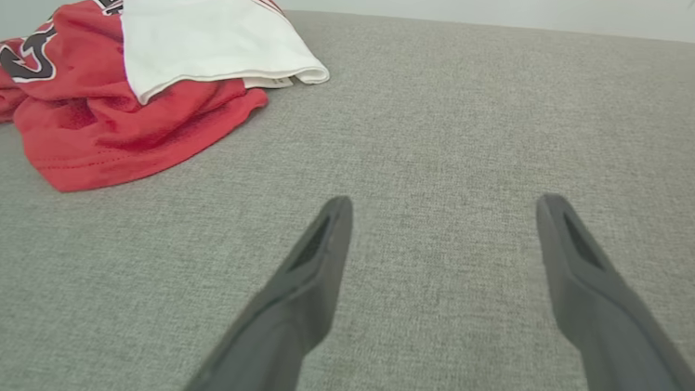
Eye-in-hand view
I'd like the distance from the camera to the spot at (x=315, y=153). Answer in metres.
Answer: 0.262
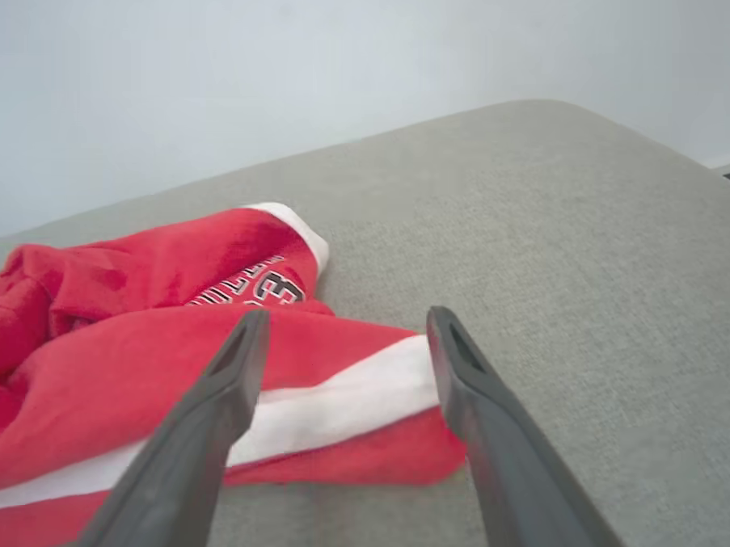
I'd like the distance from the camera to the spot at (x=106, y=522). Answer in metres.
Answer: 0.055
